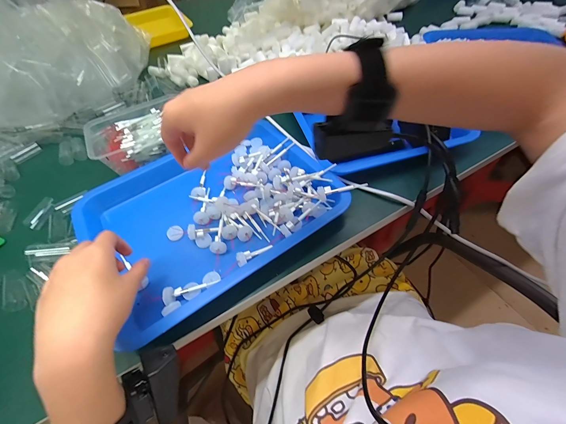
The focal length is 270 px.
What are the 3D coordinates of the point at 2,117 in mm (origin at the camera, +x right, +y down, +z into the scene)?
(-512, -173, 487)

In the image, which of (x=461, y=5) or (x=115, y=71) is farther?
(x=461, y=5)

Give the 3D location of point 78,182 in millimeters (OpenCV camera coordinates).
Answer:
(-499, -72, 650)

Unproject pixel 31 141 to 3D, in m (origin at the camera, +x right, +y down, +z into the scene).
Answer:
(-0.493, -0.138, 0.522)

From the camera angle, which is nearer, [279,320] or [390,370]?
[390,370]

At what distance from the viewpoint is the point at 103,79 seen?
551 millimetres

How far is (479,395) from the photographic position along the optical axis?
0.209m

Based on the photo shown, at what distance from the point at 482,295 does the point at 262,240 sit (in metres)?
1.049

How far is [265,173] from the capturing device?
0.415 meters

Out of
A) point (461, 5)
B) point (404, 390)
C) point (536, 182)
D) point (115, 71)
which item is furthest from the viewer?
point (461, 5)

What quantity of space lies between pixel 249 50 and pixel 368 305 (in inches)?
25.33

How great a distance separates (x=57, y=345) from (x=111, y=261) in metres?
0.077

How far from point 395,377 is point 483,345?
0.112 meters

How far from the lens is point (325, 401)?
0.352 metres

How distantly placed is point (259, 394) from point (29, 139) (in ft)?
2.099

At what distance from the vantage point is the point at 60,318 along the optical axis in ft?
0.646

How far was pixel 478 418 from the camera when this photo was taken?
19.6cm

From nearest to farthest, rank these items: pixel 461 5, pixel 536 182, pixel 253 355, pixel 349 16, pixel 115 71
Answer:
pixel 536 182
pixel 253 355
pixel 115 71
pixel 349 16
pixel 461 5

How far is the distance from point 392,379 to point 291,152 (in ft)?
1.133

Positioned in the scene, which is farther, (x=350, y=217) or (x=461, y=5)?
(x=461, y=5)

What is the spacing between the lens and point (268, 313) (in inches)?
20.77

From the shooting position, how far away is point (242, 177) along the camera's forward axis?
40.4cm

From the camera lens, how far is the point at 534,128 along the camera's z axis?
0.200 metres
